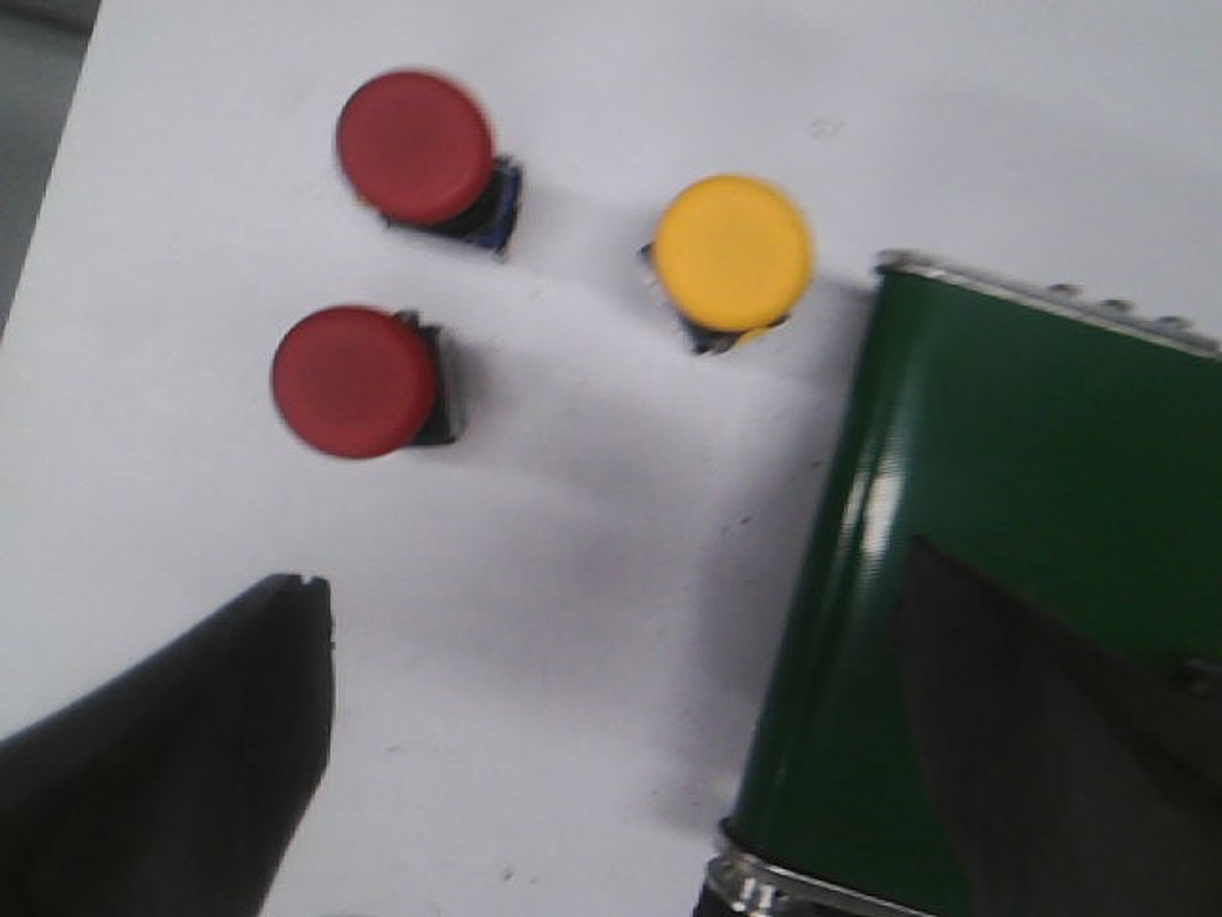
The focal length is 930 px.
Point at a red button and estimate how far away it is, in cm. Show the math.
Location: (413, 138)
Endpoints: (376, 79), (457, 215)
Apparent size = sqrt((457 - 376)**2 + (215 - 79)**2) = 158 px
True size ~ 3.8 cm
Distance = focal length * true size / apparent size = 930 * 3.8 / 158 = 22.4 cm
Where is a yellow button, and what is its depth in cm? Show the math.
Location: (732, 243)
Endpoints: (677, 197), (789, 309)
Apparent size = sqrt((789 - 677)**2 + (309 - 197)**2) = 158 px
True size ~ 3.8 cm
Distance = focal length * true size / apparent size = 930 * 3.8 / 158 = 22.4 cm
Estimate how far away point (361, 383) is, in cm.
22.3
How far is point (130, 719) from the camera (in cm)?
7.5
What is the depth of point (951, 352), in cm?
23.0
